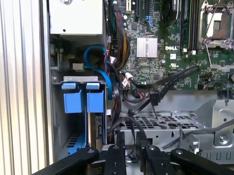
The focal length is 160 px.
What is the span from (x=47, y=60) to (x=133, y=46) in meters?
0.197

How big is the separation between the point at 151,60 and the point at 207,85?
0.430ft

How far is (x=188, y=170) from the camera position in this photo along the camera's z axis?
0.317ft

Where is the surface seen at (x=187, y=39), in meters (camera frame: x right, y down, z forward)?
(0.143, -0.098, 0.312)

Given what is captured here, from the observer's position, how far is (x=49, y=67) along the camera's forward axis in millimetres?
189

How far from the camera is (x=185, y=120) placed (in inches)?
12.61

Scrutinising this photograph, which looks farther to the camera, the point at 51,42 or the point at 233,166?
the point at 233,166

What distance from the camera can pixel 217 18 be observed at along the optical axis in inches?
13.08

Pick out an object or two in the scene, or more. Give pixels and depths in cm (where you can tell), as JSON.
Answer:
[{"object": "blue wire", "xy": [96, 47]}, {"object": "disk", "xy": [96, 104], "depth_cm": 20.4}]

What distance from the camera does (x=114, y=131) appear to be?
26.9 centimetres

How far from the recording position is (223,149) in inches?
10.93

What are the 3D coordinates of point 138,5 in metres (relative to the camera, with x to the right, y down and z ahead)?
(0.044, -0.169, 0.321)

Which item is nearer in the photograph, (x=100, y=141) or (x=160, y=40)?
(x=100, y=141)

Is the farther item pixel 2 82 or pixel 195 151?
pixel 2 82

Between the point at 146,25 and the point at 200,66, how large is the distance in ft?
0.493

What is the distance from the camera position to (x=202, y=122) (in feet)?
0.981

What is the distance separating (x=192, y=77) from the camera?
0.346 meters

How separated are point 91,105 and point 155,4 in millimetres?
259
